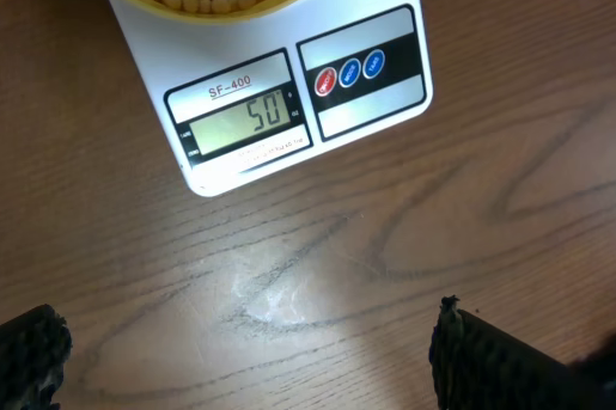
How far do the fingertips need to slide left or right to match up with the scale at x=278, y=86? Tell me briefly.

Roughly 1.4 centimetres to the right for the scale at x=278, y=86.

What planar nudge makes the fingers point straight at the display at x=251, y=117? Tell me briefly.

0.0 centimetres to the right and 1.8 centimetres up to line up with the display at x=251, y=117.

Suppose you drive the end effector forward by 20 centimetres. Would you still come up short of the scale at x=278, y=86?

no

Would moving the gripper 18 centimetres in its pointing direction leave it still before the display at x=251, y=117?

no

